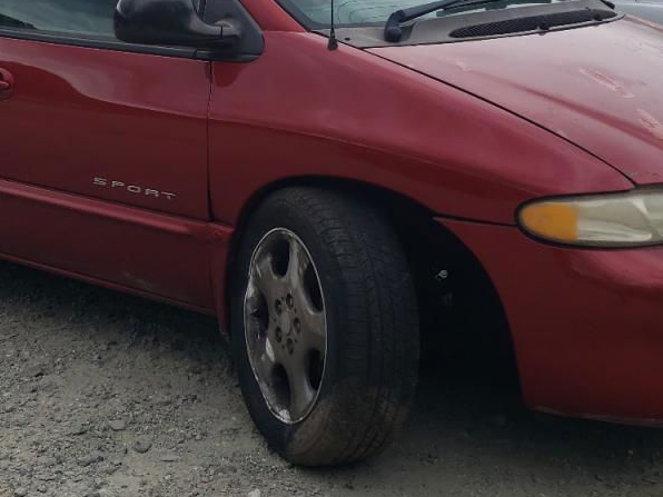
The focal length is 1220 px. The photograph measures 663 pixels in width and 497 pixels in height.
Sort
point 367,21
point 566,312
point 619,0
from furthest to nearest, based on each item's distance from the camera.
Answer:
1. point 619,0
2. point 367,21
3. point 566,312

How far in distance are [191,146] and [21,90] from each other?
2.43 ft

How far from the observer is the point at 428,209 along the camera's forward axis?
2990 mm

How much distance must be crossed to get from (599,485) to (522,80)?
1.04m

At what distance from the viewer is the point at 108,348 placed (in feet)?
13.6

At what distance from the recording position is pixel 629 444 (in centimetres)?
341

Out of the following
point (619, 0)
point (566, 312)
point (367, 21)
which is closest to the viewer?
point (566, 312)

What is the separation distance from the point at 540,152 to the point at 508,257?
255mm

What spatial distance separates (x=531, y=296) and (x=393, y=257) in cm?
35

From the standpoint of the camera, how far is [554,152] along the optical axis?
285cm

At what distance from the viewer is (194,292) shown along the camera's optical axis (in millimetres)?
3548

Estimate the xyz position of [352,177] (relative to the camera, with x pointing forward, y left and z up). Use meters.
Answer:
(3.07, -0.05, 0.18)

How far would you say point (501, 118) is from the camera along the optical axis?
2930 millimetres

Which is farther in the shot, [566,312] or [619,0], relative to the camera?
[619,0]

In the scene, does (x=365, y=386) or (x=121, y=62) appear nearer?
(x=365, y=386)

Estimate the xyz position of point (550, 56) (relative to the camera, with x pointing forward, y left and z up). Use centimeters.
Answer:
(330, -59, 52)

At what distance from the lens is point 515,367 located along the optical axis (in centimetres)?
302

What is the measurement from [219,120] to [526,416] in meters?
1.23

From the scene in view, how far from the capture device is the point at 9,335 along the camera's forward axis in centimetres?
427

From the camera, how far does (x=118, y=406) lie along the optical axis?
3.68 meters

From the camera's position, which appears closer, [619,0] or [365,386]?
[365,386]

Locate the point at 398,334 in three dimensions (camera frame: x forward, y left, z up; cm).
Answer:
(299, -16, -20)

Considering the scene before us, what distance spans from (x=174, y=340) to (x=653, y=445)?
1629 mm
